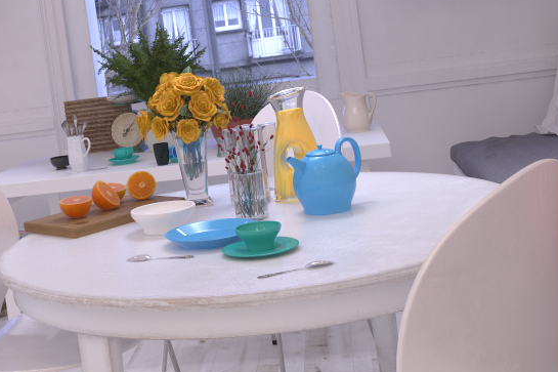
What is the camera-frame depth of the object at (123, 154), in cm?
343.6
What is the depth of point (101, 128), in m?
3.939
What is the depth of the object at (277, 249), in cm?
172.6
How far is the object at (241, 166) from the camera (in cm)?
202.5
